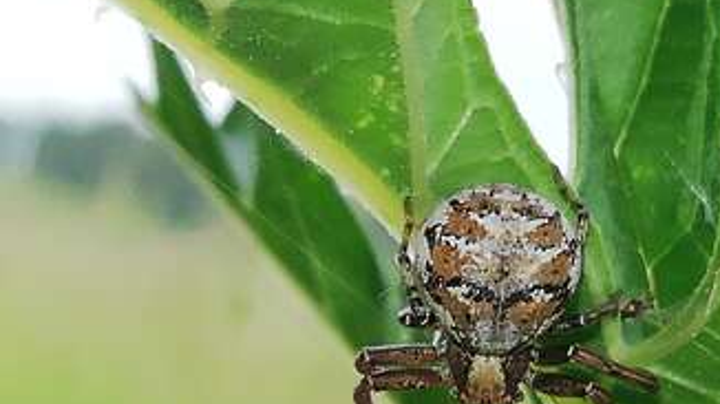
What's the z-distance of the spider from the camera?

10 centimetres.

